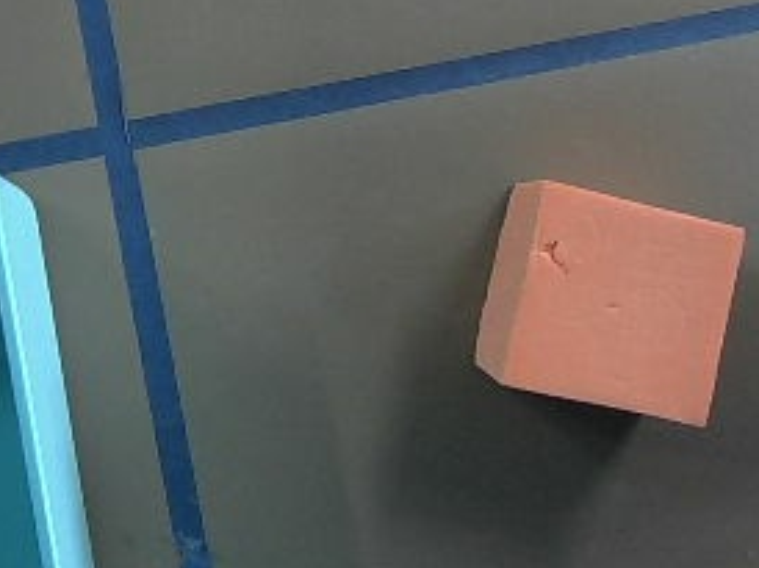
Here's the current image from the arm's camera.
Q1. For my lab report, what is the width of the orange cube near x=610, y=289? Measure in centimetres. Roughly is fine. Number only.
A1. 7

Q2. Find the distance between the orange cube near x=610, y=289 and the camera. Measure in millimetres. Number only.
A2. 375

